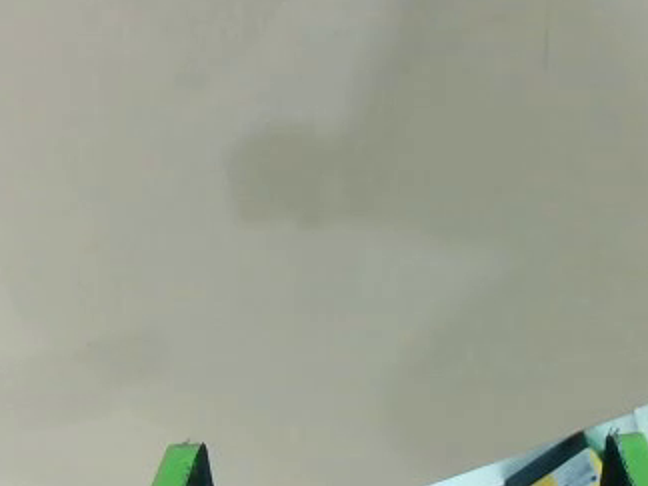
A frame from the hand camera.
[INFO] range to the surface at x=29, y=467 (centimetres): 33.0
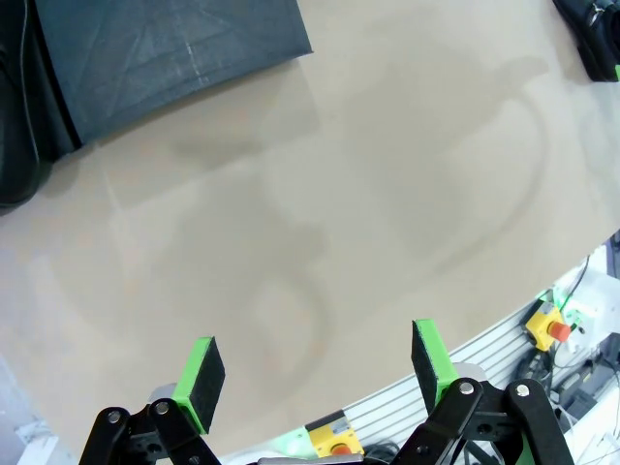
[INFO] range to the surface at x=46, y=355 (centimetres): 31.3
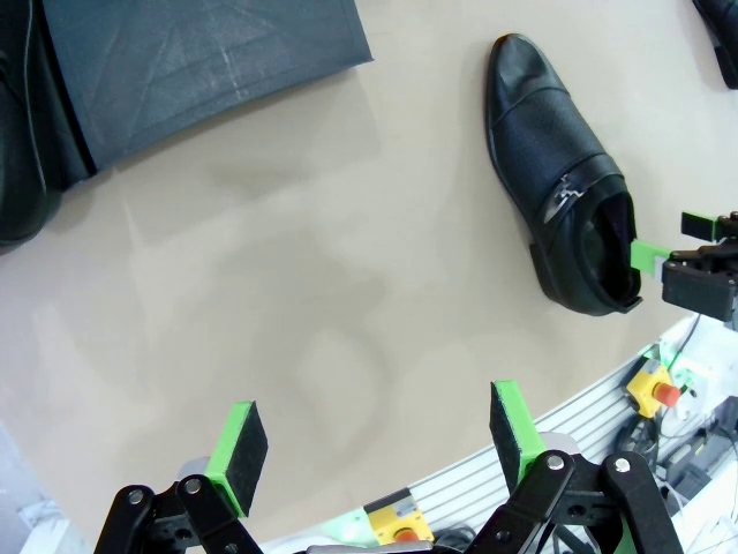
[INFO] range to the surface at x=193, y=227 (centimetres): 32.1
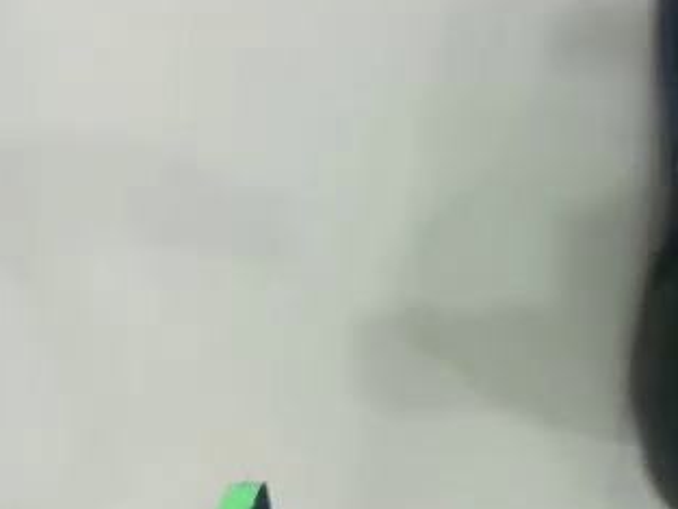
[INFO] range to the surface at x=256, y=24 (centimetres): 24.3
